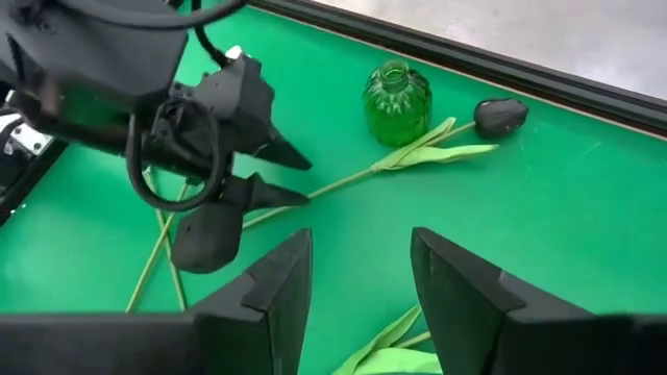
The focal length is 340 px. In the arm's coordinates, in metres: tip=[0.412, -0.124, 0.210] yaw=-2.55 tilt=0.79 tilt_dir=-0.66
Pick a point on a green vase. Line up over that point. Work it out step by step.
Green vase: at (396, 101)
Spot straight below the gripper: (417, 291)
Offset right in the image: about 0.000 m
Offset up in the image: about 0.159 m
Image right, in the arm's axes = (cos(yaw), sin(yaw)) = (cos(-2.55), sin(-2.55)) = (-0.830, -0.558)
Image up, in the arm's axes = (-sin(yaw), cos(yaw)) = (0.558, -0.830)
Move = offset right * image right + offset up * image up = 0.000 * (-0.830, -0.558) + 0.159 * (0.558, -0.830) = (0.089, -0.132) m
Target = tip + move = (0.412, -0.124) + (0.089, -0.132) = (0.501, -0.256) m
Distance to move = sqrt(0.089^2 + (-0.132)^2) = 0.159 m
Lined up before the move (within 0.02 m)? 0.159 >= 0.02, so no
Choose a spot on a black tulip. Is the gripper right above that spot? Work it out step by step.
Black tulip: at (500, 115)
Spot straight below the gripper: (417, 291)
Offset right in the image: about 0.090 m
Offset up in the image: about 0.149 m
Image right, in the arm's axes = (cos(yaw), sin(yaw)) = (cos(-2.55), sin(-2.55)) = (-0.830, -0.558)
Image up, in the arm's axes = (-sin(yaw), cos(yaw)) = (0.558, -0.830)
Move = offset right * image right + offset up * image up = 0.090 * (-0.830, -0.558) + 0.149 * (0.558, -0.830) = (0.008, -0.174) m
Target = tip + move = (0.412, -0.124) + (0.008, -0.174) = (0.420, -0.298) m
Distance to move = sqrt(0.008^2 + (-0.174)^2) = 0.174 m
Lined up (within 0.02 m)? 0.174 >= 0.02, so no
